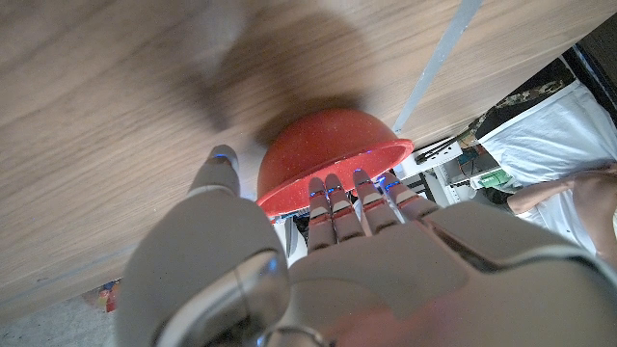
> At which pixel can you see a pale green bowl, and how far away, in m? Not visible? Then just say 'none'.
none
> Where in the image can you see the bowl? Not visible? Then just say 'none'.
(328, 149)
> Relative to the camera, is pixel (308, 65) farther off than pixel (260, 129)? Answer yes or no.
No
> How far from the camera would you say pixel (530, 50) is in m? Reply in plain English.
Judging by eye, pixel (530, 50) is 0.228 m from the camera.
